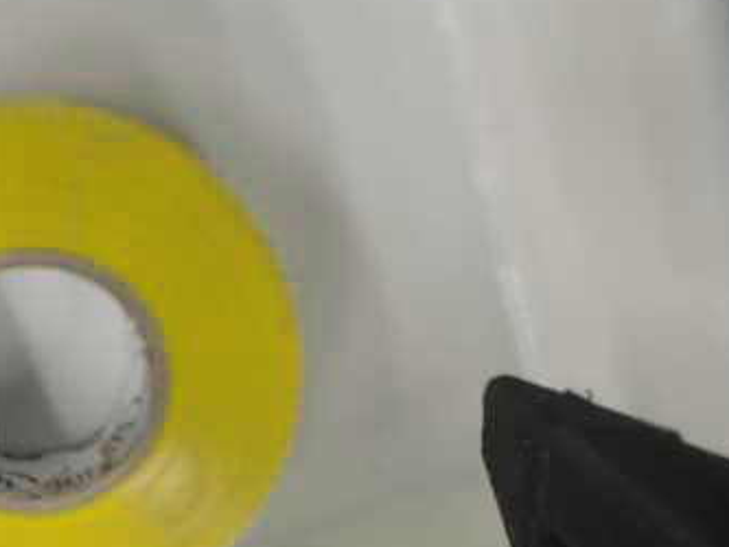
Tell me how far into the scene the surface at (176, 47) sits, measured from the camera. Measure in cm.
20.2 cm

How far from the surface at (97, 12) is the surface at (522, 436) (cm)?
9.4 cm

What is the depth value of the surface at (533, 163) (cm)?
21.3 cm

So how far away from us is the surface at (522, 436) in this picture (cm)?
14.1 cm

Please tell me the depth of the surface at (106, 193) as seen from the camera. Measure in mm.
184 mm

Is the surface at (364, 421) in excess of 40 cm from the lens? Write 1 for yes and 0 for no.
0

